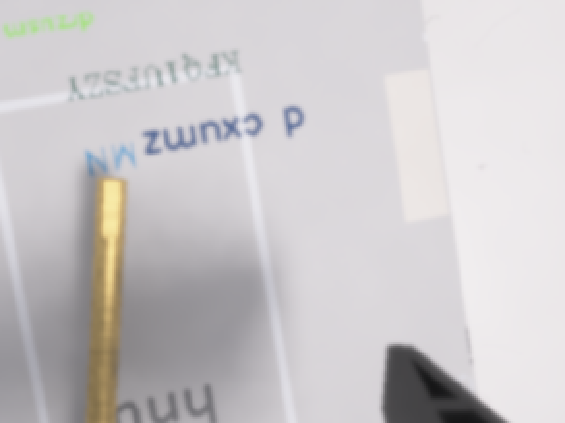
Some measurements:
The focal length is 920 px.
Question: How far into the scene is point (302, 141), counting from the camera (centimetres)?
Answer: Looks like 17.4 cm.

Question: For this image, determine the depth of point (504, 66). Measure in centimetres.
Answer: It's roughly 20.8 cm from the lens.

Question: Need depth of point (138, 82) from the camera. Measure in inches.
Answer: Roughly 6.5 in.

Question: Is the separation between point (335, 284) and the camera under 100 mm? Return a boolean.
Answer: false

